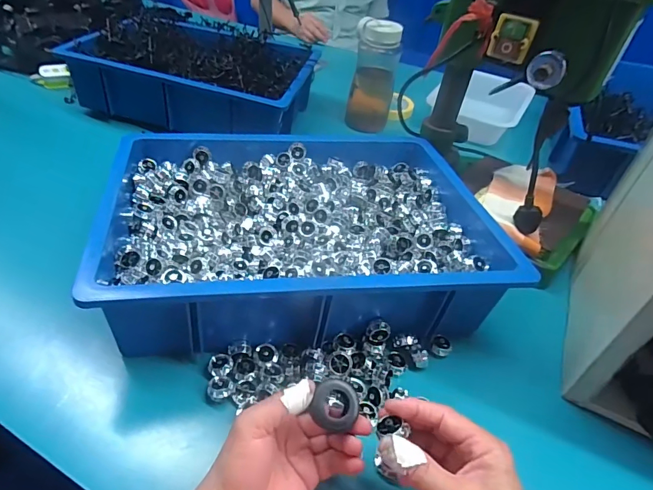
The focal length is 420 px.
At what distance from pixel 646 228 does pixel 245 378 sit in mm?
428

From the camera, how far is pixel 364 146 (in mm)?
662

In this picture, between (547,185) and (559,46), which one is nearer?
(559,46)

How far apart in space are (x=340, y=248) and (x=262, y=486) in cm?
27.3

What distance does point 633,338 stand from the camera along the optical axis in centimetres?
39.5

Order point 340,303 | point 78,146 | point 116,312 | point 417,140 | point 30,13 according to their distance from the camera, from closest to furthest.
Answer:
point 116,312 → point 340,303 → point 417,140 → point 78,146 → point 30,13

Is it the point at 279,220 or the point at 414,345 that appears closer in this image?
the point at 414,345

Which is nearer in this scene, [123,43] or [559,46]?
[559,46]

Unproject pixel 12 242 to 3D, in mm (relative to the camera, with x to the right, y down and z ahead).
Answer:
(-574, -4, 712)

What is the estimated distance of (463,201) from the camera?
566 millimetres

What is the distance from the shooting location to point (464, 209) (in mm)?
560

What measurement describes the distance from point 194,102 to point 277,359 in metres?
0.528

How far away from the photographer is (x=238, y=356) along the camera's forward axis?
421 mm

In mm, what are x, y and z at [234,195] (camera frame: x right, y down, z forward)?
(-127, -68, 563)

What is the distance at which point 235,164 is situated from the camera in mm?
619

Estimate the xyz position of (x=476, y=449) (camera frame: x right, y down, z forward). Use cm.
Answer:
(10.3, 14.2, 30.2)

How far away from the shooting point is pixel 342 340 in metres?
0.446

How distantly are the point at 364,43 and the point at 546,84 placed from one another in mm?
390

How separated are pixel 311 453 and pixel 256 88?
64.1 cm

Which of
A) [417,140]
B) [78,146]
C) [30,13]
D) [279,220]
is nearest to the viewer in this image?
[279,220]

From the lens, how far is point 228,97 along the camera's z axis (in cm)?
71.5

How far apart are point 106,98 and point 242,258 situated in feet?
1.693

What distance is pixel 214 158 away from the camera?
1.952ft
